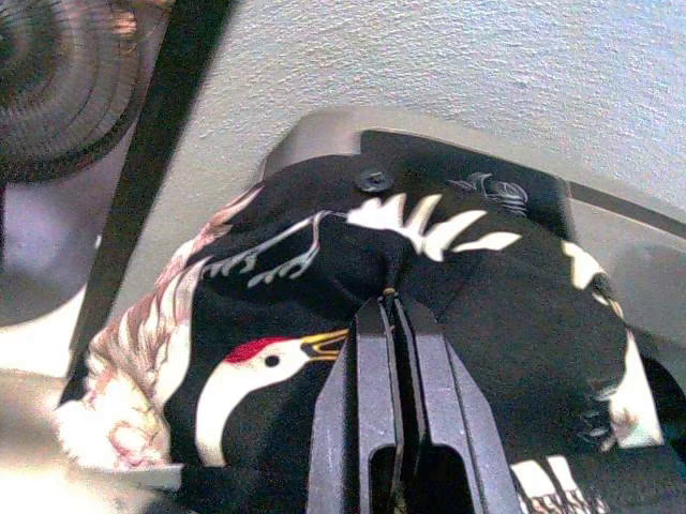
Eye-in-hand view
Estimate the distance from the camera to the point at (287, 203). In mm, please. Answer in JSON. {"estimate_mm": 145}
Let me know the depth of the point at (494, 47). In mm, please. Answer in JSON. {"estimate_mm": 336}
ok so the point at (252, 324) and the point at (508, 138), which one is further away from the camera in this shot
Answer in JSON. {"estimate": "point at (508, 138)"}
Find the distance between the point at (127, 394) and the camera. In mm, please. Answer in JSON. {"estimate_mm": 129}
